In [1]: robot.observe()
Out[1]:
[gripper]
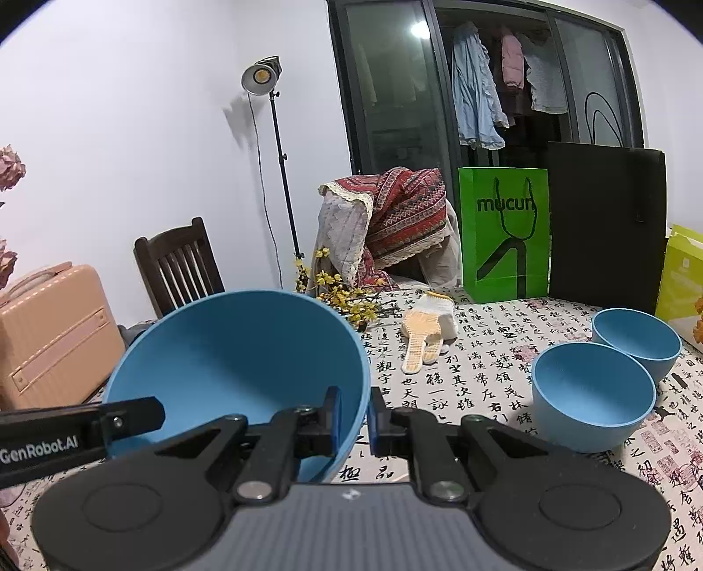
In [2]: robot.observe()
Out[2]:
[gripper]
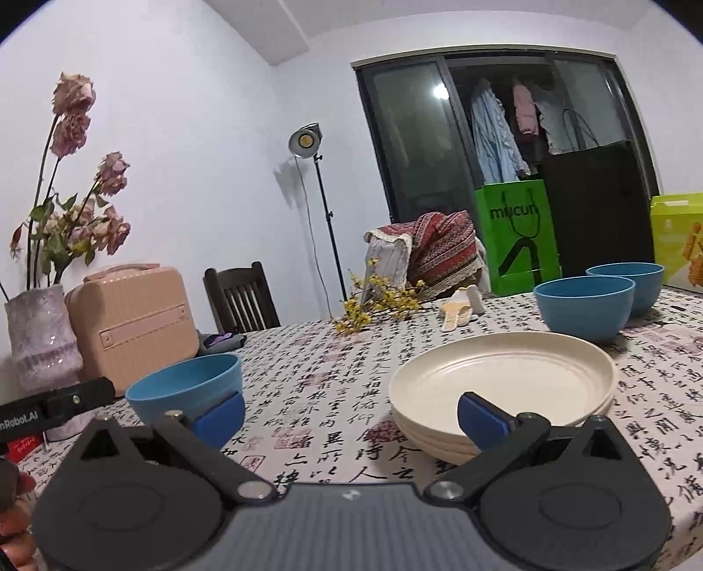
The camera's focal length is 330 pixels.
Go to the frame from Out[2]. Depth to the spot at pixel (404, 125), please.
About 82.5 inches.

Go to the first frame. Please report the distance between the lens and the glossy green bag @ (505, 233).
About 22.9 inches.

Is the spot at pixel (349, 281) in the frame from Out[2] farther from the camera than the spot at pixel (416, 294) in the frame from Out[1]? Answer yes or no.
Yes.

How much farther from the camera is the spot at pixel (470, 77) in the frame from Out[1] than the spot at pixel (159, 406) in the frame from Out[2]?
69.1 inches.

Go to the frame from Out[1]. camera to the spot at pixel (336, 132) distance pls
About 69.8 inches.

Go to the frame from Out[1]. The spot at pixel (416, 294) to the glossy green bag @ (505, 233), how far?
About 9.8 inches.

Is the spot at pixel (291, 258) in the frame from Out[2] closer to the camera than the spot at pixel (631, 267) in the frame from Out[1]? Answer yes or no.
No.

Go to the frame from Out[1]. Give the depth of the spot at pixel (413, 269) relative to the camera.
About 52.7 inches.

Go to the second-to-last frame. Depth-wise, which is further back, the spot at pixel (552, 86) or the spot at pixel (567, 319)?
The spot at pixel (552, 86).

